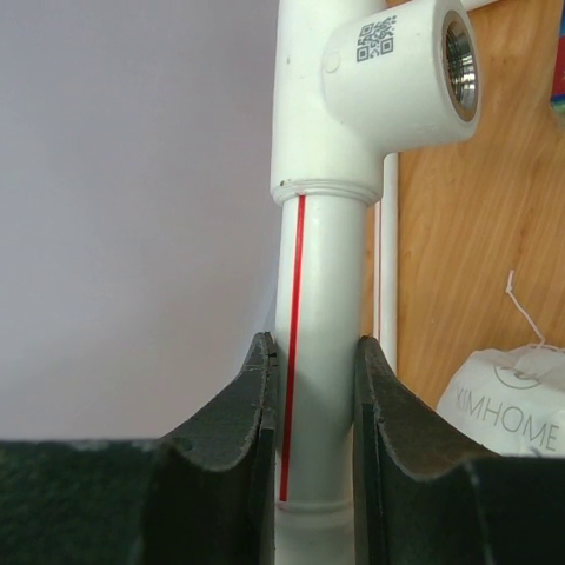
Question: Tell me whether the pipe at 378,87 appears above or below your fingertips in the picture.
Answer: above

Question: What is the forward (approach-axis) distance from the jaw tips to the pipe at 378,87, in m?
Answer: about 0.039m

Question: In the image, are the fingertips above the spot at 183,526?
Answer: yes

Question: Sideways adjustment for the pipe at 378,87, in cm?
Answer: right 1.4cm

